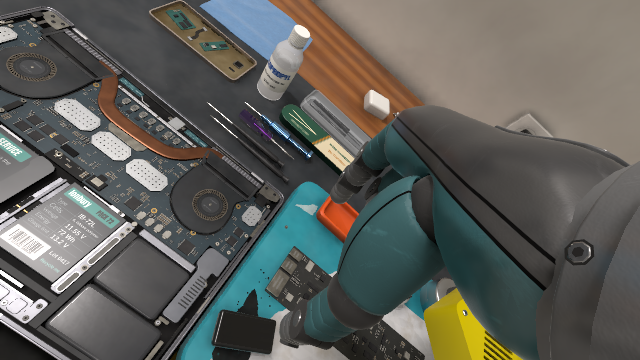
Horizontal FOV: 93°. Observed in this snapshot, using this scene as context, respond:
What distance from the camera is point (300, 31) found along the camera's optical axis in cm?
40.3

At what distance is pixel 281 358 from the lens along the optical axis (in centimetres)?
29.3

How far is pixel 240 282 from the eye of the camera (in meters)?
0.307

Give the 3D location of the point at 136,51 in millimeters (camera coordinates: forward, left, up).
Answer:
(399, 238, 167)

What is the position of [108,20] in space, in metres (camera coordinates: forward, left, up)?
(0.399, 0.275, 0.207)

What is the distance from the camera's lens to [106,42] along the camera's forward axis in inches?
15.06

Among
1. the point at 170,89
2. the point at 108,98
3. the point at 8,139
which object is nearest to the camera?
the point at 8,139

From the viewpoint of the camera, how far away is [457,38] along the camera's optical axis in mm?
643

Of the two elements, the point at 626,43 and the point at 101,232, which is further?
the point at 626,43

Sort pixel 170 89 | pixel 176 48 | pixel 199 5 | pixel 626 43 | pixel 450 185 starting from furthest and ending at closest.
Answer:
pixel 626 43 → pixel 199 5 → pixel 176 48 → pixel 170 89 → pixel 450 185

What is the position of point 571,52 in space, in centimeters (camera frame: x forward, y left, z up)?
(58.0, -47.5, 24.1)

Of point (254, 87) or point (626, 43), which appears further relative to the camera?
point (626, 43)

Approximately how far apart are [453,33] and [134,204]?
0.660 meters

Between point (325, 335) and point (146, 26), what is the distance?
0.477 metres

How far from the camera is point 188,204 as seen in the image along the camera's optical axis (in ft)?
1.062

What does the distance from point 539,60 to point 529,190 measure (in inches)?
28.22

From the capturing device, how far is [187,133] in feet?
1.194

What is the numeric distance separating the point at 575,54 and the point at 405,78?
31.9cm

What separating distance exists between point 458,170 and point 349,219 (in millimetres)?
342

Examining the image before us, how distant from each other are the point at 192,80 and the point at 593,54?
27.69 inches

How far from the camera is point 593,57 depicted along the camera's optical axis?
57.2cm

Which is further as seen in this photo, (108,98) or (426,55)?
(426,55)

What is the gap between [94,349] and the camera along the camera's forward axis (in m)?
0.234
